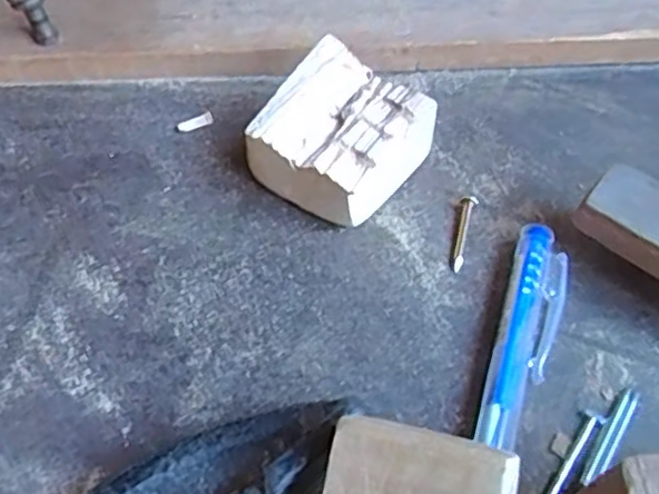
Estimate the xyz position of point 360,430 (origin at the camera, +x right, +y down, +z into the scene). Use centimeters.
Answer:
(0.6, 3.4, 12.8)

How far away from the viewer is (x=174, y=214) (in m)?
0.200

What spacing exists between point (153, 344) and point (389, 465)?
7.8 cm

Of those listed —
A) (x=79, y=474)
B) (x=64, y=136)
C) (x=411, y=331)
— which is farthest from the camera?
(x=64, y=136)

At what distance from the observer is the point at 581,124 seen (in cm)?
22.0

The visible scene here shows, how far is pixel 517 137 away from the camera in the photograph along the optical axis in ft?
0.706

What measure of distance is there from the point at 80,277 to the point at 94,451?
0.161 feet

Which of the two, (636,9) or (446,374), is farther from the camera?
(636,9)

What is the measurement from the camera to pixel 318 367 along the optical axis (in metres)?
0.172

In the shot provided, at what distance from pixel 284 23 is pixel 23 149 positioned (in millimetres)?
93

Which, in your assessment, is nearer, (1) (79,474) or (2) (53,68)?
(1) (79,474)

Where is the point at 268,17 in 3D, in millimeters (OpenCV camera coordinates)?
(-20, -78, 234)

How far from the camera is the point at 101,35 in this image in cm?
23.0

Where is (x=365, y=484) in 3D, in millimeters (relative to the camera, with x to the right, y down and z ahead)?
(6, 43, 124)

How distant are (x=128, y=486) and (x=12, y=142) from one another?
0.405 feet

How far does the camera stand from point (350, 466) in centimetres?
12.6

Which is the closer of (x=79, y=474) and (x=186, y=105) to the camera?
(x=79, y=474)

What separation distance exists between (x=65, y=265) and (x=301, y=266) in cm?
6.5

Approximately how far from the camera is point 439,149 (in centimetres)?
21.3

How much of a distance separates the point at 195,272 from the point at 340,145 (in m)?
0.052

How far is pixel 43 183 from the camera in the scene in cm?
20.7

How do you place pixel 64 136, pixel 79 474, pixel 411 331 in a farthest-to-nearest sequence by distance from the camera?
pixel 64 136 → pixel 411 331 → pixel 79 474

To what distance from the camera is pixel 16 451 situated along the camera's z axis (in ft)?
0.528
